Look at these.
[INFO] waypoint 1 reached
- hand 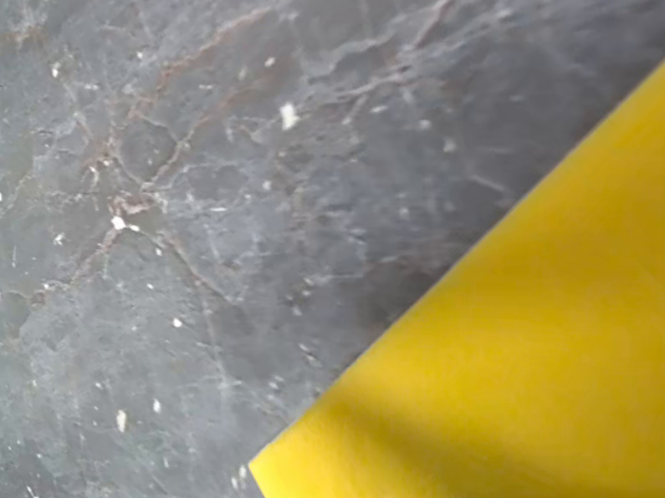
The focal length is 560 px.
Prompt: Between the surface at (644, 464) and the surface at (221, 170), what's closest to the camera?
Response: surface at (644, 464)

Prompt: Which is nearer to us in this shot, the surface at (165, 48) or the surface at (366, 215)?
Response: surface at (366, 215)

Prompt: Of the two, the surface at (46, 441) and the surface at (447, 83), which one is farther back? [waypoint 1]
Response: surface at (46, 441)

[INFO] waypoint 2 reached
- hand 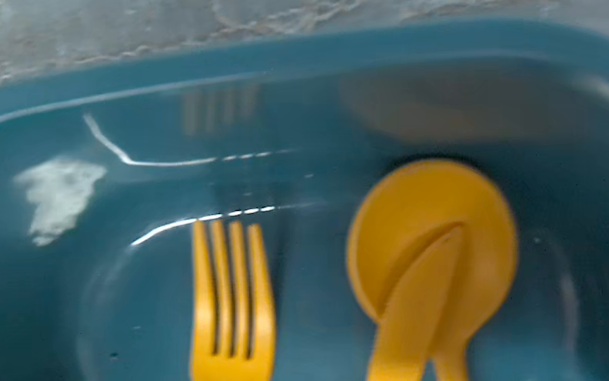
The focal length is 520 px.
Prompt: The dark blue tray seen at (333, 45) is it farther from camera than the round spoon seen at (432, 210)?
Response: No.

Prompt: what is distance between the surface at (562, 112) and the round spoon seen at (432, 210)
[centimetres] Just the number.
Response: 4.5

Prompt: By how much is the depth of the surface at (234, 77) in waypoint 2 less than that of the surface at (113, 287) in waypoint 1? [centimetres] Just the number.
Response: 6.8

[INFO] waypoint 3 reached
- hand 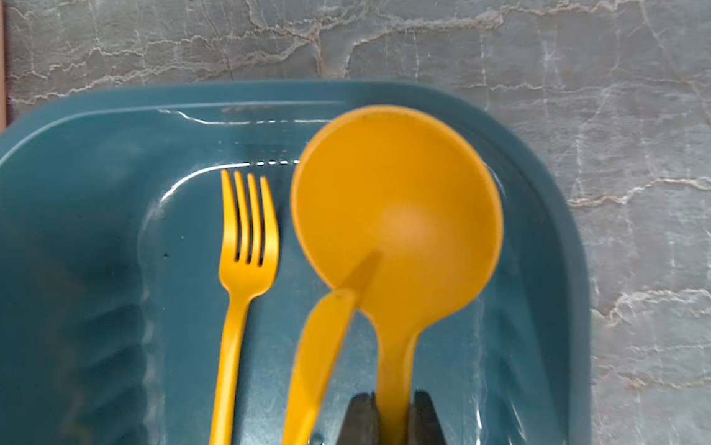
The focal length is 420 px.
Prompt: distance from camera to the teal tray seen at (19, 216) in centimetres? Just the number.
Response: 12.5

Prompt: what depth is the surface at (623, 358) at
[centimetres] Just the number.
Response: 15.7

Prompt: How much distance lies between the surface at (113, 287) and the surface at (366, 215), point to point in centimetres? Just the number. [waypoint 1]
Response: 8.5

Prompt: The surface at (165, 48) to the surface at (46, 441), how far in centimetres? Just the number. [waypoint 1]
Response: 13.8

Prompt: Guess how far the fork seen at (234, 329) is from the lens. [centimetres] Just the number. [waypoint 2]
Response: 14.0

